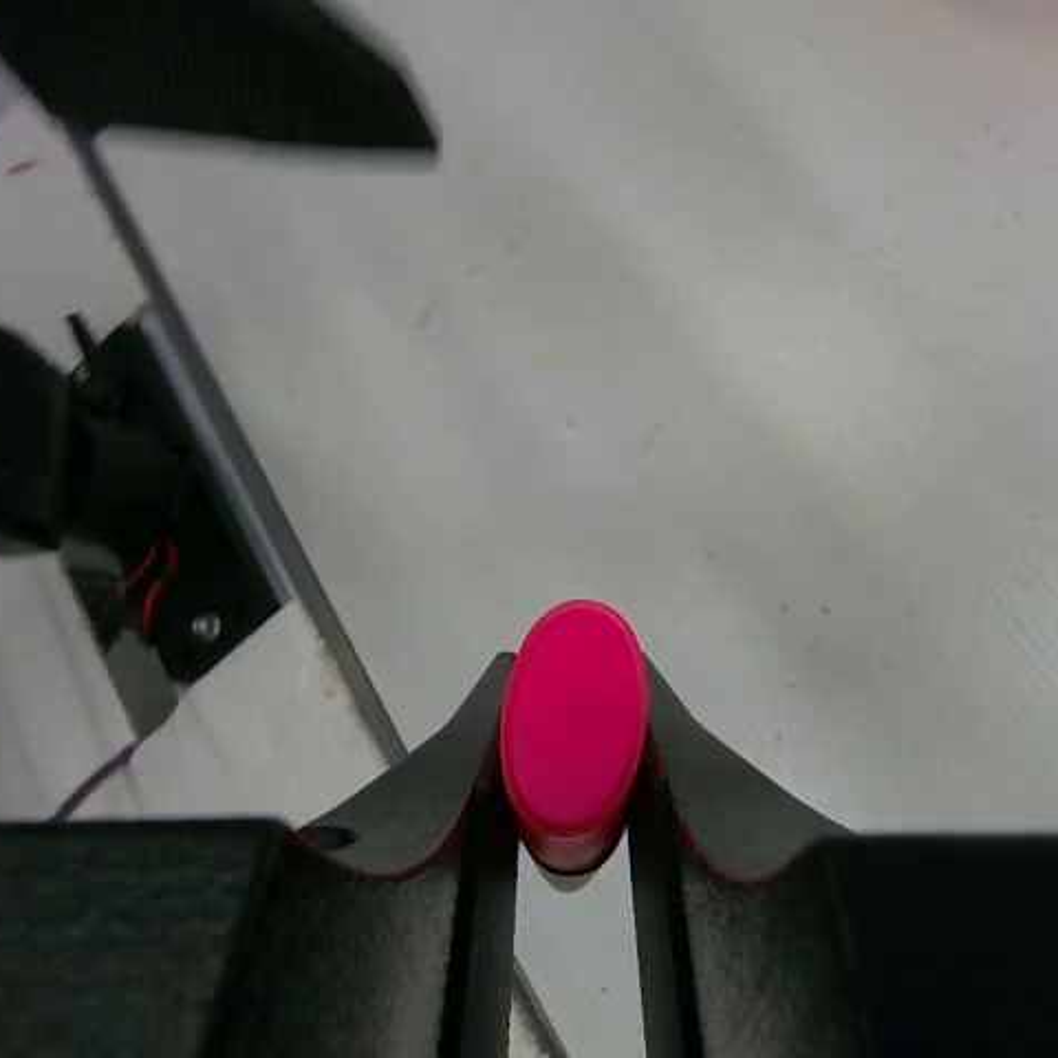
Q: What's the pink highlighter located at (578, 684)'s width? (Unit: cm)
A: 1.6 centimeters
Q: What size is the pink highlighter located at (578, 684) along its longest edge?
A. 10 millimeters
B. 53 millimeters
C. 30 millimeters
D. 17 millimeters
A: C. 30 millimeters
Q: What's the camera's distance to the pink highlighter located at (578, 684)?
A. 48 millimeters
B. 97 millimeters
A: B. 97 millimeters
